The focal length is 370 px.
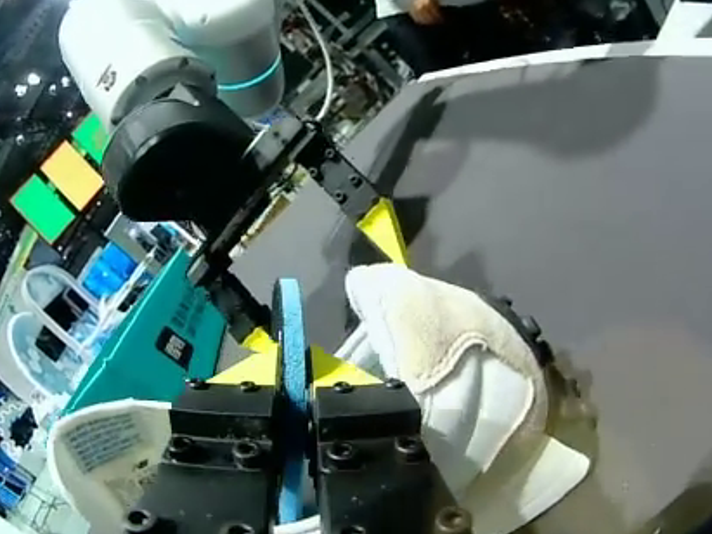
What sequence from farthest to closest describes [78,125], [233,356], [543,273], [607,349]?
[78,125] → [233,356] → [543,273] → [607,349]

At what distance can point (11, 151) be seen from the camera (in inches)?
161.07

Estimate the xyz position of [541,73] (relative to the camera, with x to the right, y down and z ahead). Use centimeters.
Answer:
(23.1, -21.9, 35.5)

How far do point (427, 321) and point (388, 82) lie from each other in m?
2.395

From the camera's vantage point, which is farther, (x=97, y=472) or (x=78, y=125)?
(x=78, y=125)

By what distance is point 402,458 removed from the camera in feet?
0.230

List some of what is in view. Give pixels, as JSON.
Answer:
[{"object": "insole", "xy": [291, 321]}]

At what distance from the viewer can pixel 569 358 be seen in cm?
15.8

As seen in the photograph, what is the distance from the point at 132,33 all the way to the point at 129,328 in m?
0.356

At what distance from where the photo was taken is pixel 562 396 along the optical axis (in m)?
0.144

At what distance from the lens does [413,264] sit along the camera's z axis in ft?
1.060

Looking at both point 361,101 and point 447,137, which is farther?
point 361,101

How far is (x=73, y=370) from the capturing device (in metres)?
4.008

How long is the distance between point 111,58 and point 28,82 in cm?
643.3

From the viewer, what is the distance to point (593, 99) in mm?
253

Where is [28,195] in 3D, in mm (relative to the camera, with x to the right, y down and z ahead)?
(-5745, -1046, 4472)

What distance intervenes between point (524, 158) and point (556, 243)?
11.6 centimetres

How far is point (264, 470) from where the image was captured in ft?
0.217
